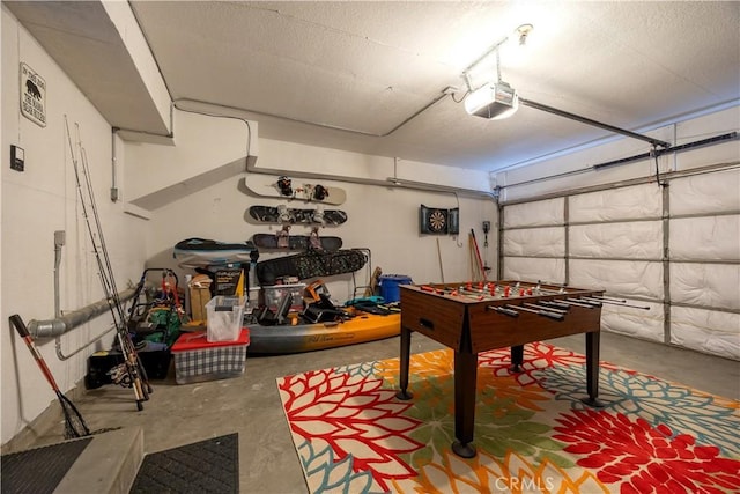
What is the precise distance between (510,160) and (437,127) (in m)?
2.31

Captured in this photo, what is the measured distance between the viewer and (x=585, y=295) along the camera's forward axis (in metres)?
2.11

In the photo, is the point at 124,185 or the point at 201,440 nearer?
the point at 201,440

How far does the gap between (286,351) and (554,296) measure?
2.61 meters

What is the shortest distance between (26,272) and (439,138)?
428 cm

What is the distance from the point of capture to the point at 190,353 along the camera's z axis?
7.74 ft

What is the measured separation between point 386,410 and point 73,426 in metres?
1.94

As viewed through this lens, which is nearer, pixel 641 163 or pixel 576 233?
pixel 641 163

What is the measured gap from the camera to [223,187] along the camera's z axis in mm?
4035

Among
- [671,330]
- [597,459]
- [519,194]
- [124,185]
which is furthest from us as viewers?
[519,194]

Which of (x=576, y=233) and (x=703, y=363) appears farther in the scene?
(x=576, y=233)

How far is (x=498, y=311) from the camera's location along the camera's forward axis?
5.44ft

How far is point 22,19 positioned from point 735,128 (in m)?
6.08

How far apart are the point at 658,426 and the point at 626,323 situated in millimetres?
2687

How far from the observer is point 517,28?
6.44 feet

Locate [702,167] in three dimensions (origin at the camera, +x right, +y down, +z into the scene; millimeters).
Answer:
(3909, -938, 3232)

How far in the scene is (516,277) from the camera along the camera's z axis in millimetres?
5562

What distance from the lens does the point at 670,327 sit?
3.50 meters

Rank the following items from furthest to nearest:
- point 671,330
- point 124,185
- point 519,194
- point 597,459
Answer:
point 519,194 > point 671,330 > point 124,185 > point 597,459

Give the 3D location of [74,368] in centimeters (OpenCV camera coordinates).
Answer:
(-220, 90, 204)

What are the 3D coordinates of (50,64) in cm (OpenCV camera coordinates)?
(-206, -118, 178)

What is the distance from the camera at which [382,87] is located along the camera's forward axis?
2762 mm

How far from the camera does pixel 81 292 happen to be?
2.13m
